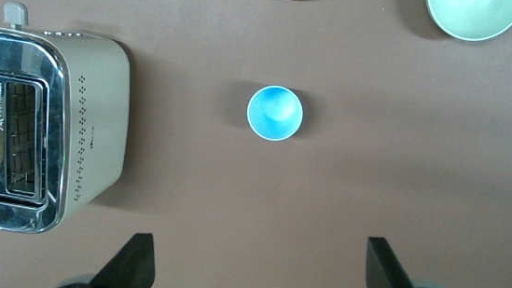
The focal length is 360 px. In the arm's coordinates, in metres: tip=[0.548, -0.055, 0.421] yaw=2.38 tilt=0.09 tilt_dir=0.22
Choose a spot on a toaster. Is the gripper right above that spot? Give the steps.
Toaster: at (55, 87)
Where the gripper would land: (290, 116)
Gap right in the picture ~ -0.261 m
Gap up in the picture ~ 0.064 m
Picture right, in the arm's axes = (cos(yaw), sin(yaw)) = (cos(2.38), sin(2.38)) = (-0.724, 0.690)
Picture up, in the arm's axes = (-sin(yaw), cos(yaw)) = (-0.690, -0.724)
Move = gap right * picture right + gap up * picture up = -0.261 * (-0.724, 0.690) + 0.064 * (-0.690, -0.724) = (0.145, -0.226) m
New position = tip + move = (0.548, -0.055) + (0.145, -0.226) = (0.693, -0.281) m
Distance to move = sqrt(0.145**2 + (-0.226)**2) = 0.269 m
Lined up (within 0.02 m)? 0.269 >= 0.02, so no
